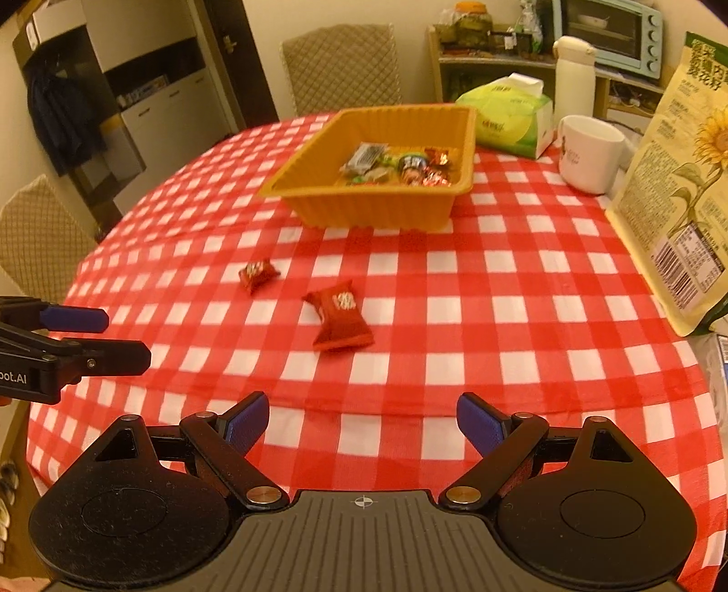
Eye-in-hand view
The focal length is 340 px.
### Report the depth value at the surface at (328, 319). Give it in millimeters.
259 millimeters

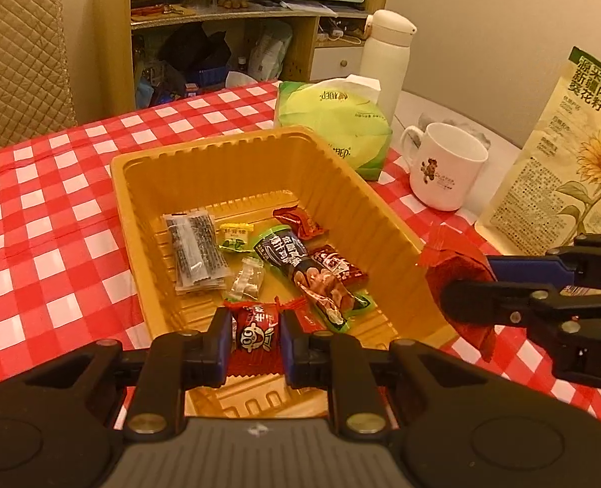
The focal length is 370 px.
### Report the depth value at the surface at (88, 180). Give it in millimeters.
373 millimeters

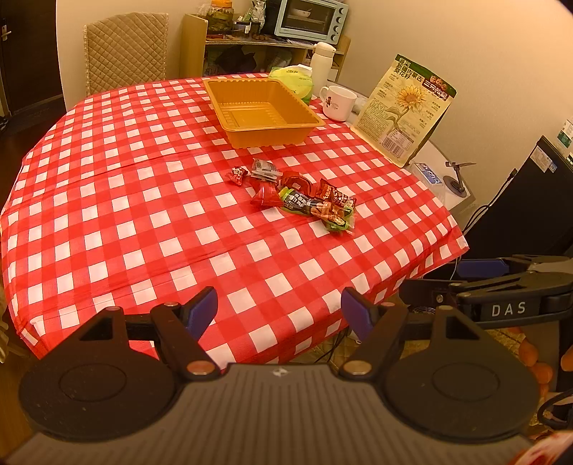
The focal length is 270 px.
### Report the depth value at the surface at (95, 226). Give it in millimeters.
335 millimeters

